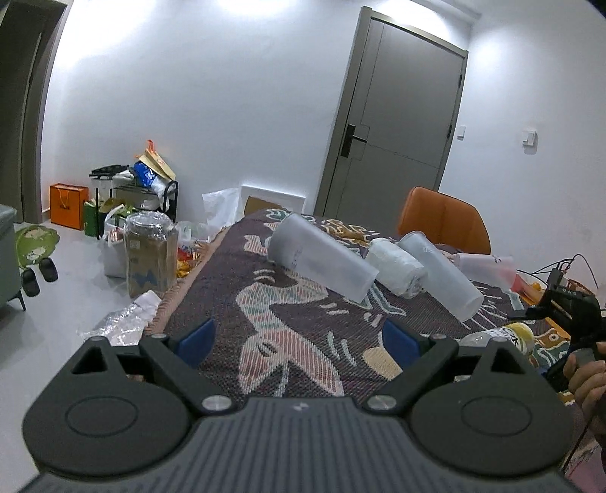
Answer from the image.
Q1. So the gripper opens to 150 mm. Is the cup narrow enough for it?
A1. yes

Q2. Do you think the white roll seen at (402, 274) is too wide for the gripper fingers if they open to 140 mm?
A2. no

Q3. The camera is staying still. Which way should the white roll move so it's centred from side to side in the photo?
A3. left

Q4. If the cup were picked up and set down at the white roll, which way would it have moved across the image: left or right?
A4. right

